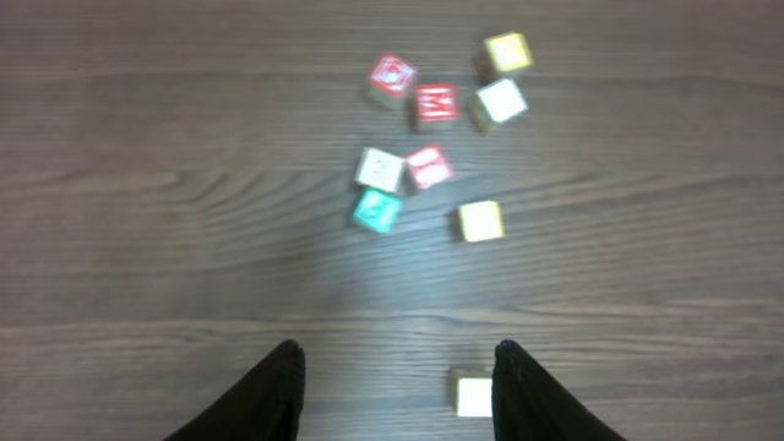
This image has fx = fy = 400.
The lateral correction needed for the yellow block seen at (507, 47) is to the right.
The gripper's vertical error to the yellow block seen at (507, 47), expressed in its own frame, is 0.06 m up.
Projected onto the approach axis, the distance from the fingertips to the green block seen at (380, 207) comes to 0.22 m.
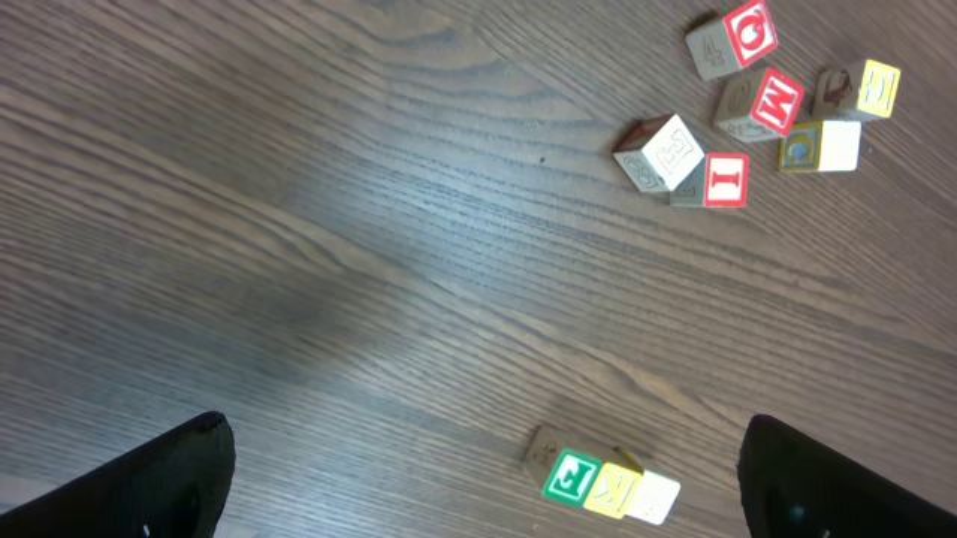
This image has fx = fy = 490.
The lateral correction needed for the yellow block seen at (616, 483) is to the right.
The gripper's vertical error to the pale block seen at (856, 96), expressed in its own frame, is 0.04 m up.
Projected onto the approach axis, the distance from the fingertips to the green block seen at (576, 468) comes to 0.12 m.
